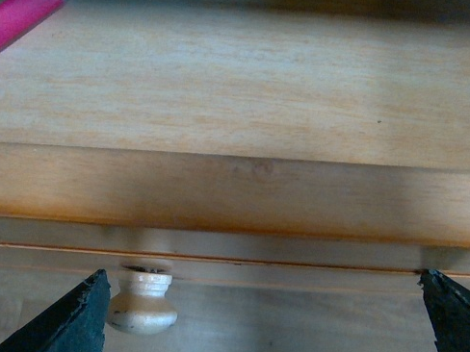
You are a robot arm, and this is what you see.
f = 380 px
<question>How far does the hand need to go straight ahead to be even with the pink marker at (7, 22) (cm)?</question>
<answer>11.6 centimetres in the pointing direction.</answer>
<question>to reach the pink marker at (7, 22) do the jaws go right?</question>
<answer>No.</answer>
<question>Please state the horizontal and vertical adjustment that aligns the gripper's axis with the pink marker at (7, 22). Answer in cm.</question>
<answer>Shift 11.1 centimetres left and 5.0 centimetres up.</answer>
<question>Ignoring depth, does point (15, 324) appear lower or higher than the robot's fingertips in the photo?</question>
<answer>In the photo, point (15, 324) appears lower than the robot's fingertips.</answer>
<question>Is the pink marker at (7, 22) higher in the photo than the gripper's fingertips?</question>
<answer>Yes.</answer>
